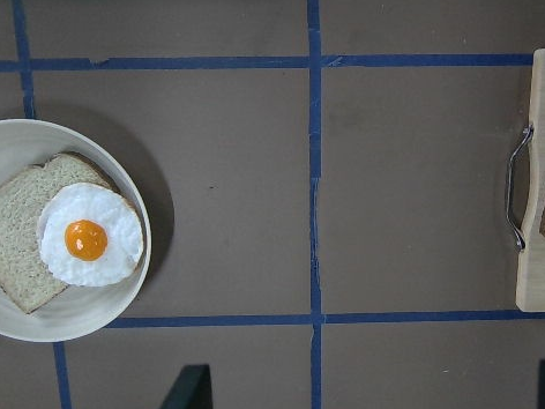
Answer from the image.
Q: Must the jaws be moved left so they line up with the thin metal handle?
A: No.
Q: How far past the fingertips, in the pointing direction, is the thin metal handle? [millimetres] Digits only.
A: 319
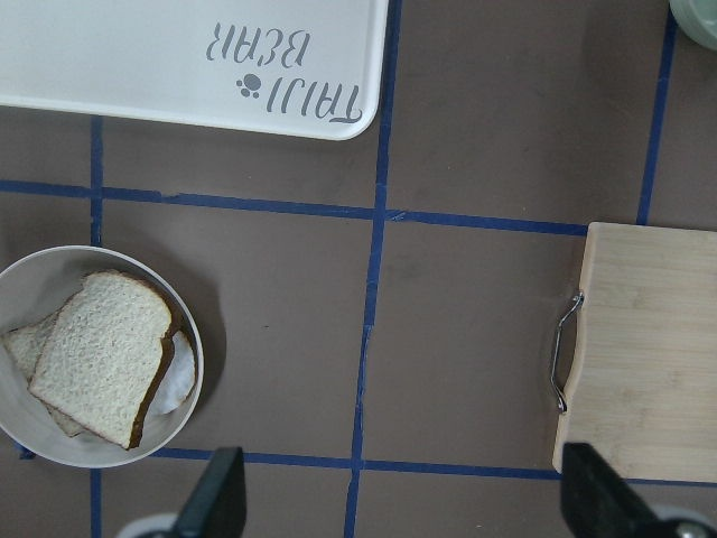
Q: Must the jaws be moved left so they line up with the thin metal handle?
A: No.
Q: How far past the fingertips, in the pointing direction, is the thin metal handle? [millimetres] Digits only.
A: 310
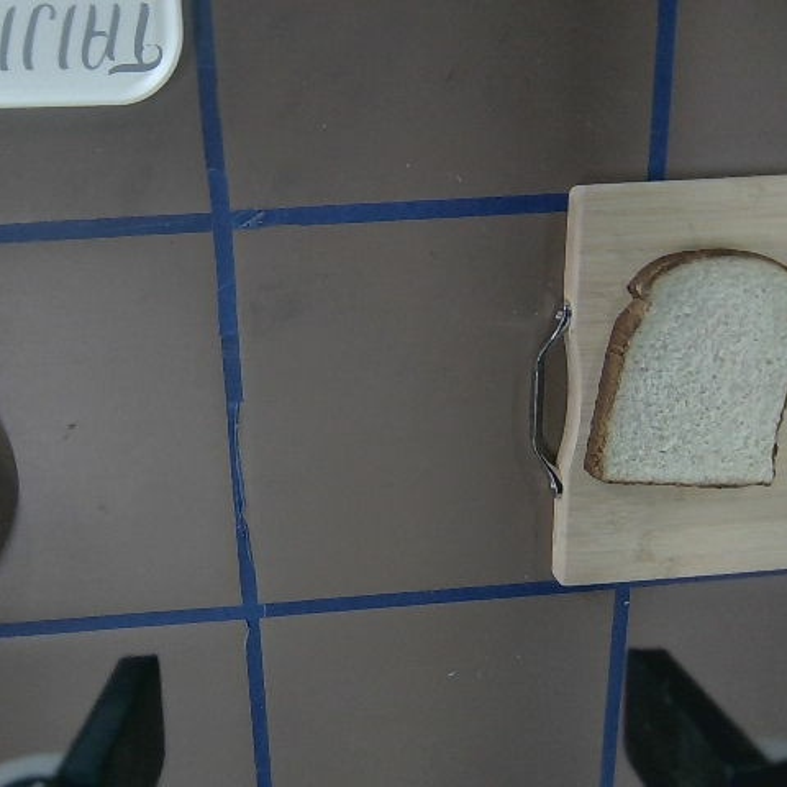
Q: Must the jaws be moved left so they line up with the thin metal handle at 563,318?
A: No.
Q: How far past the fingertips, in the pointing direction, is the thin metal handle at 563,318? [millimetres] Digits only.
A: 275
